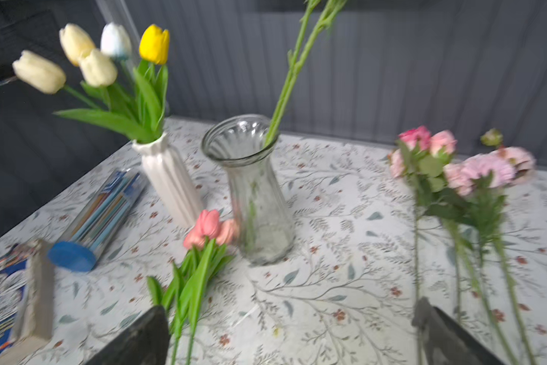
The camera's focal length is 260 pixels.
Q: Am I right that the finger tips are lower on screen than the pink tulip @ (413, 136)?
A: yes
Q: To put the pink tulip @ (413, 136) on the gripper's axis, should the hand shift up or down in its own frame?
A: down
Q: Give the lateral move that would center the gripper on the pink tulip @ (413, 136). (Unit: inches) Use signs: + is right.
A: +8.2
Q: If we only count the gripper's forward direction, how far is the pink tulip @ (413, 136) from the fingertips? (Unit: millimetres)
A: 386
